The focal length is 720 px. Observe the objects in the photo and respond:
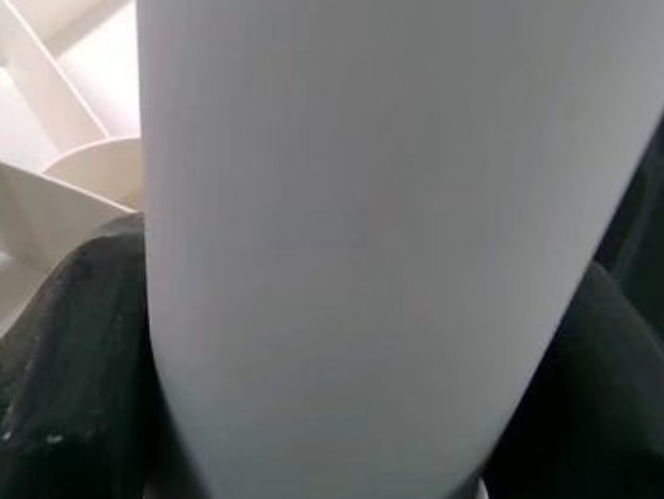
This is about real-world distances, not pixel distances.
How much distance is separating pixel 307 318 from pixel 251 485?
0.018 meters

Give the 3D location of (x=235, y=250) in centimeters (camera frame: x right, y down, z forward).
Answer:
(-0.7, 0.0, 5.2)

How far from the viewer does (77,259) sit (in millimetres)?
69

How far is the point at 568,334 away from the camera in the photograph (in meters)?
0.065

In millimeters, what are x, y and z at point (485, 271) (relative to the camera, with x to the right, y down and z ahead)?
(11, 1, 53)

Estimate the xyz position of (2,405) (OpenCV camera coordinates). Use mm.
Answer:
(-26, 12, 55)

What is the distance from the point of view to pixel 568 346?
6.4 cm

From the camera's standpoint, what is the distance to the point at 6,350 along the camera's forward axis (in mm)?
61

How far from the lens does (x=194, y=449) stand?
0.206 ft

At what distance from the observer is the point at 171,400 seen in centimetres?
6.2

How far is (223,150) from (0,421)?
0.089 feet

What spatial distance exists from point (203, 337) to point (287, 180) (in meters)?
0.015

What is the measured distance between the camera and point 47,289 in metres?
0.066

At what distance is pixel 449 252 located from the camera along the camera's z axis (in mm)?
51

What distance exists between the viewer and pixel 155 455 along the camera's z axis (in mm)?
67

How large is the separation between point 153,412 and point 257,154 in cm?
2.8
